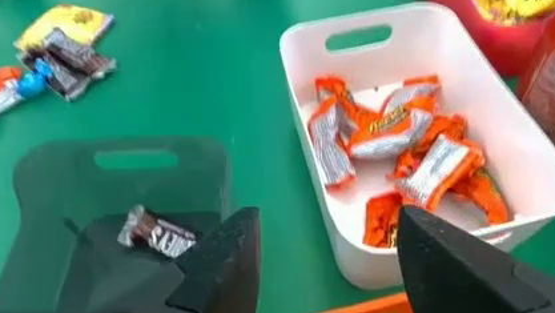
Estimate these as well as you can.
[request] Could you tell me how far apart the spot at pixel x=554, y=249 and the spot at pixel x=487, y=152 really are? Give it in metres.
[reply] 0.080 meters
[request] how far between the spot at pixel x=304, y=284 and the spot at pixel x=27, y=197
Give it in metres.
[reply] 0.188 meters
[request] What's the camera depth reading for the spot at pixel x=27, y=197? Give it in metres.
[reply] 0.276 meters
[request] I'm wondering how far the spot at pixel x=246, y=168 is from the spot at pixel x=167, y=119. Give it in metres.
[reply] 0.097 meters
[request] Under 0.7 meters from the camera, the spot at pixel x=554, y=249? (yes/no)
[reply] yes
